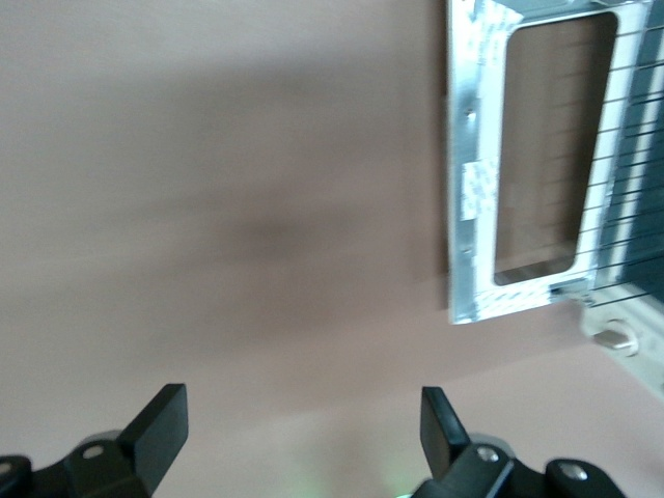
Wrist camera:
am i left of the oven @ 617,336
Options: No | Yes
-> Yes
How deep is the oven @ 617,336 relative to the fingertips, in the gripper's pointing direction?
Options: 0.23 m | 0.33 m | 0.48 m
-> 0.23 m
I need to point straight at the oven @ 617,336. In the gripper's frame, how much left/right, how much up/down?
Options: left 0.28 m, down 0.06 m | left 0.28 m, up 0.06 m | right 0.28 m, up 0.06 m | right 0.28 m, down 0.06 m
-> right 0.28 m, down 0.06 m
